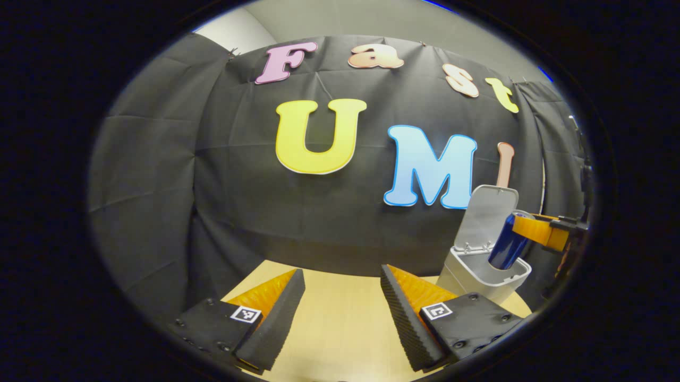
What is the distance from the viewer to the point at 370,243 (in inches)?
24.58

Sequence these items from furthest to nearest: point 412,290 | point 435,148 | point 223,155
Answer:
point 223,155 → point 435,148 → point 412,290

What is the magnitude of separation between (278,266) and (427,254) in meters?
0.653

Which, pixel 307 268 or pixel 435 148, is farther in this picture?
pixel 307 268

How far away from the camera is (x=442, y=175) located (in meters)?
0.551

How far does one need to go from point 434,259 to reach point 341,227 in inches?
17.13

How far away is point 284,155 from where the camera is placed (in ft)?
2.037

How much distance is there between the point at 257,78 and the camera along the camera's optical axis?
2.010ft

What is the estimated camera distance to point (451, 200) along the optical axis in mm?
551

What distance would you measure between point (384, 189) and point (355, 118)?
0.322 m

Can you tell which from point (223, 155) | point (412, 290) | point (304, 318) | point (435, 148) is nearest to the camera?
point (412, 290)

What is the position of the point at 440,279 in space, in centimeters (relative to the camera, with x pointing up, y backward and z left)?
(-26.9, -36.1, -28.4)

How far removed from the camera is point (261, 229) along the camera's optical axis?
676 mm

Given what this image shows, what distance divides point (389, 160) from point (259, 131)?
555 mm

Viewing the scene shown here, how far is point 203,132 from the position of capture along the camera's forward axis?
669 millimetres

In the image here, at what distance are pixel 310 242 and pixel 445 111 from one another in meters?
0.844

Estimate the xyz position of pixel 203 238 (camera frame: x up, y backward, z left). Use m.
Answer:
(-0.279, -0.717, 0.782)

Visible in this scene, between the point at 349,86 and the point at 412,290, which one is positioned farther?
the point at 349,86

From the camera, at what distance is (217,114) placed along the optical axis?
65.0 centimetres

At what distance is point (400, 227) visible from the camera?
1.963 feet

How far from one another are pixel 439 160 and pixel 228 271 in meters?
1.221

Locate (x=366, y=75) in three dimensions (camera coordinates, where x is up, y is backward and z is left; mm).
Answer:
(596, -557, -115)
